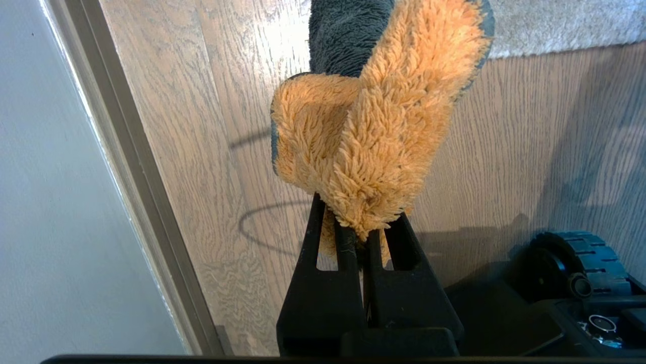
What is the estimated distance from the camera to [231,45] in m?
0.42

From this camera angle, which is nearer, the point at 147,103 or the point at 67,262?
the point at 67,262

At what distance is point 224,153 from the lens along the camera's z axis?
18.78 inches

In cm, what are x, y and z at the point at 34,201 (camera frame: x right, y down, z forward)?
(-27.1, 1.2, 30.8)

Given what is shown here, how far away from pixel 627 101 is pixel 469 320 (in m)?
0.37

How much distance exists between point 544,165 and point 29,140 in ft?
2.05

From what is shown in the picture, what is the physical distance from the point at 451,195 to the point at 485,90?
15.7cm

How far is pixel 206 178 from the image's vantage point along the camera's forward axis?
1.614 ft

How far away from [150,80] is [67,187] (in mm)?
171

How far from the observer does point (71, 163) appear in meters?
0.35

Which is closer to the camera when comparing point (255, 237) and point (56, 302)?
point (56, 302)

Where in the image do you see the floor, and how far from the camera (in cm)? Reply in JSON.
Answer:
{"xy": [202, 151], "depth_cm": 47.5}

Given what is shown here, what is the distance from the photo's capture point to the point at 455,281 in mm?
571

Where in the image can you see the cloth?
[374,126]

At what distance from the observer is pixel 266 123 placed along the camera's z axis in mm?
460

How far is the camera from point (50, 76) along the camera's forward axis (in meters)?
0.34

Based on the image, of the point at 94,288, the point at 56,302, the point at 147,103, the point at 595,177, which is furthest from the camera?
the point at 595,177

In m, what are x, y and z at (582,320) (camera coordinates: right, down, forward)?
(0.280, 0.142, 0.354)

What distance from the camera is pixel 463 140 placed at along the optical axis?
0.47 meters
